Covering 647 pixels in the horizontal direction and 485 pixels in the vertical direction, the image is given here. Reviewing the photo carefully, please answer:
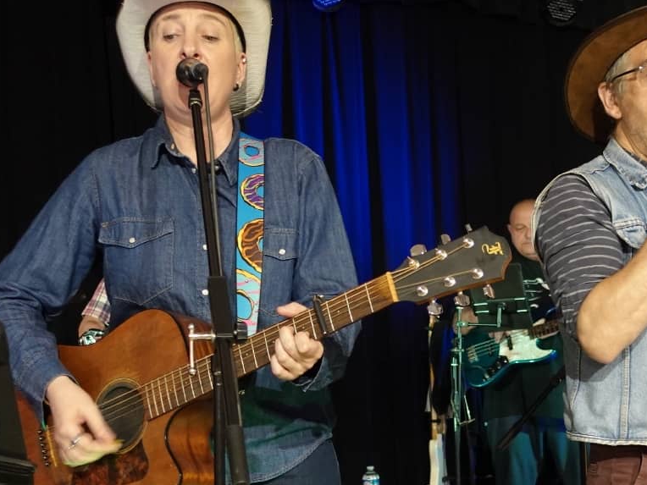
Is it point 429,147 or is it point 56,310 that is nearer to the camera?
point 56,310

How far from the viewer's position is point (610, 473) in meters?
2.29

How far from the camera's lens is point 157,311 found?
7.87 ft

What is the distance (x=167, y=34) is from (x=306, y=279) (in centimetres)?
74

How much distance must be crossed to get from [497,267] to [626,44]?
2.82ft

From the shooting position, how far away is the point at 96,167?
2.60 m

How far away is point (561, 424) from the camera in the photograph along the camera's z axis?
6.03 meters

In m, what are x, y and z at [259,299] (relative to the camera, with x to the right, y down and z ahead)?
(-0.16, 0.14, 2.39)

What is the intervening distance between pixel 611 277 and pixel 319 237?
75cm

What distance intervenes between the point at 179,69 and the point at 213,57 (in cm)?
33

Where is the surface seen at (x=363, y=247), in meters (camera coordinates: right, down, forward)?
(0.32, 0.04, 7.41)

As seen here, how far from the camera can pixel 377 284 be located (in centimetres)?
224

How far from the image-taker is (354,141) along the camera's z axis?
296 inches

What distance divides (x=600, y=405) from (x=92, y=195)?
4.69ft

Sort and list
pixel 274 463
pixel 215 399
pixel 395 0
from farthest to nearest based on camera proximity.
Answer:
pixel 395 0 > pixel 274 463 > pixel 215 399

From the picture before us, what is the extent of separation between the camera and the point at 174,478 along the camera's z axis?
7.61 ft

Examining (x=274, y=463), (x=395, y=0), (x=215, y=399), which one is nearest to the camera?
(x=215, y=399)

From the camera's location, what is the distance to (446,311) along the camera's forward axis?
7.03 meters

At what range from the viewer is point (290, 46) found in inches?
292

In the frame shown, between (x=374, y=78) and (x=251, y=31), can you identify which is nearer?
(x=251, y=31)

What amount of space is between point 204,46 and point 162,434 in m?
0.99

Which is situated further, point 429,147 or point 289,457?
point 429,147

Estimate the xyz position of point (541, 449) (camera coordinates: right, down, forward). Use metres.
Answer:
(1.48, 1.40, 6.31)
